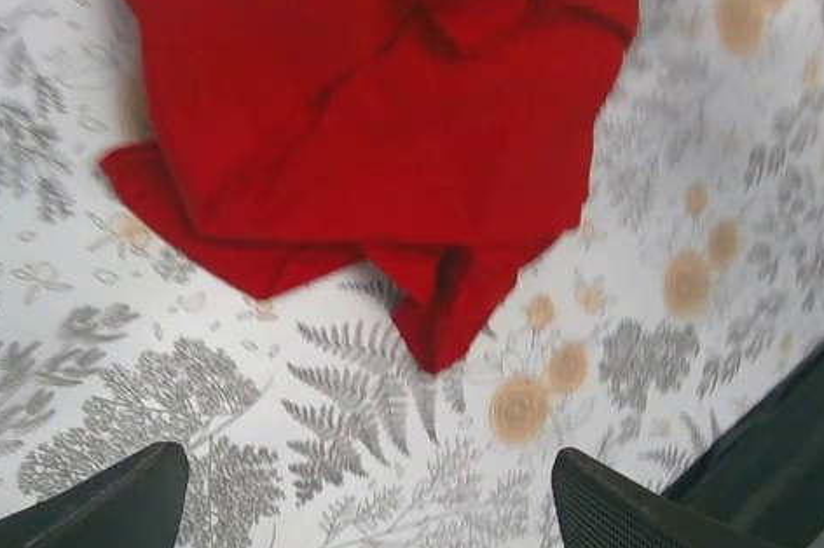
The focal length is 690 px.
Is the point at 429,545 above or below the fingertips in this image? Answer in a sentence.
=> The point at 429,545 appears below the fingertips in the image.
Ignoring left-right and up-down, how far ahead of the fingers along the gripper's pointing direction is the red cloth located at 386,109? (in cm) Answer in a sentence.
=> Looking down the gripper's axis, the fingertips are behind the red cloth located at 386,109 by 20.1 cm.
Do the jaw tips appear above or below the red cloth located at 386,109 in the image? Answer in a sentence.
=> In the image, the jaw tips are below the red cloth located at 386,109.
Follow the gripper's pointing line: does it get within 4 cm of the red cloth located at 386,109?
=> Yes
